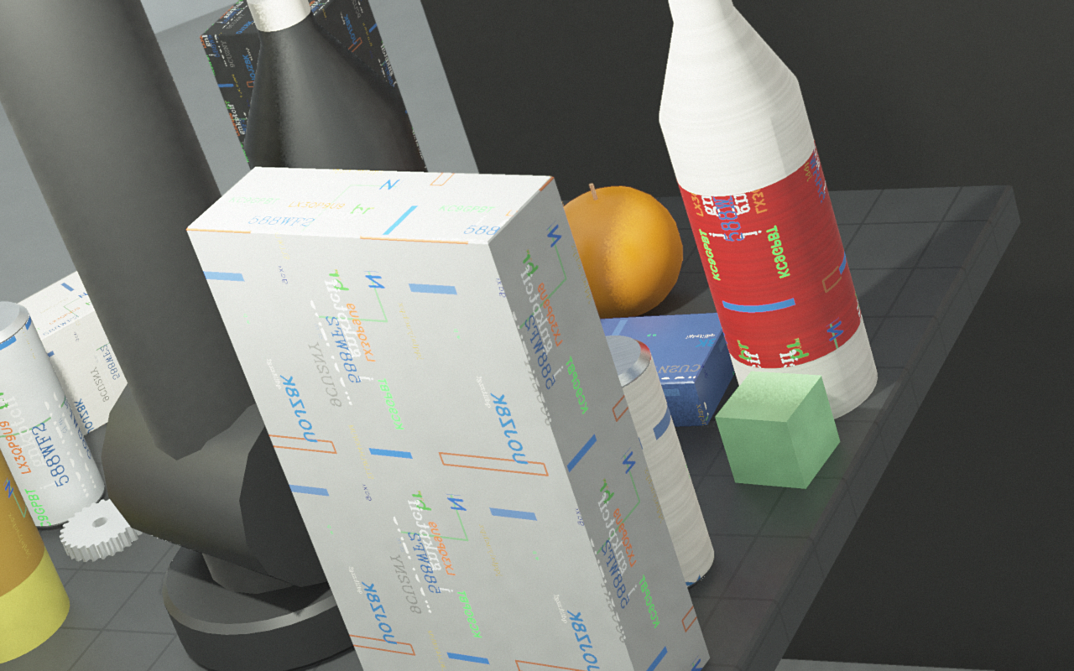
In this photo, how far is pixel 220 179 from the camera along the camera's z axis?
12.371ft

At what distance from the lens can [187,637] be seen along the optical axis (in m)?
1.52

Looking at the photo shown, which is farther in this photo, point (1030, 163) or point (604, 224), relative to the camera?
point (1030, 163)

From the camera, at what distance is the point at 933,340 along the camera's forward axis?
1617mm

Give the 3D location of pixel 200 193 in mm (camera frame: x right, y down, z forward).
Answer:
(-168, -71, 1415)

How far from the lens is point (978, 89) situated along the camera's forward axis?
6.915 ft

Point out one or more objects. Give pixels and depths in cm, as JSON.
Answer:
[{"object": "box", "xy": [449, 419], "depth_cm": 131.7}, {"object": "cube", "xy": [778, 429], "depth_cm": 149.6}]

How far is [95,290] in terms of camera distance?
4.695ft

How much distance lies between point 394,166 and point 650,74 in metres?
0.75

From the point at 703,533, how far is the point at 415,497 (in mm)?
175

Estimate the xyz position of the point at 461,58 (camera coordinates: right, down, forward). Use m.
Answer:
(-0.061, -0.224, 2.297)

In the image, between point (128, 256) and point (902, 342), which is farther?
point (902, 342)

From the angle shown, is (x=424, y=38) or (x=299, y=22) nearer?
(x=299, y=22)

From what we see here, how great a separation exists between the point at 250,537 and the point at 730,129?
12.78 inches

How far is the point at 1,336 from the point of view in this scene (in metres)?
1.64

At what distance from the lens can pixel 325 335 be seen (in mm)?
1329

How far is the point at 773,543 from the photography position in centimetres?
147.6

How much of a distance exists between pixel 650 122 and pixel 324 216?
3.194 ft
